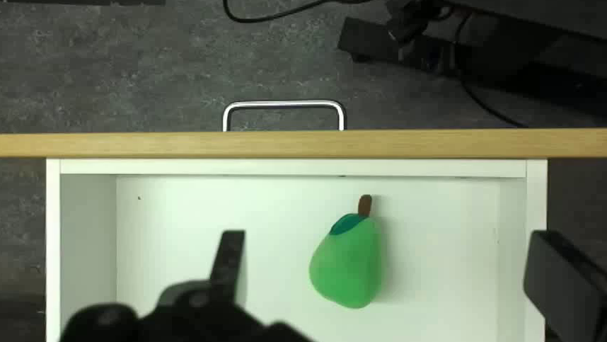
### what is distance of the point at (388, 44) to the camera
Options: 110.8 centimeters | 59.1 centimeters
110.8 centimeters

### the camera and the pear seen at (349, 264) less than 20 centimeters apart?
Options: No | Yes
No

### what depth is the point at (351, 88) at
Options: 119.0 centimeters | 25.4 centimeters | 42.5 centimeters | 71.1 centimeters
119.0 centimeters

### Kindly provide the distance between the pear seen at (349, 264) and the point at (351, 88).
Options: 23.7 centimeters | 44.6 centimeters | 84.0 centimeters
84.0 centimeters

### Is the distance from the camera to the point at (71, 92) greater than the distance to the point at (547, 111)?
Options: No | Yes
Yes

### From the point at (306, 241), how far is the point at (305, 165)?
Options: 18.8 centimeters | 12.0 centimeters
12.0 centimeters

### Who's closer to the camera, the point at (306, 241) or the point at (305, 165)?
Options: the point at (305, 165) | the point at (306, 241)
the point at (305, 165)

### The point at (12, 100) closer than 300 centimeters to the lens?
Options: No | Yes
Yes

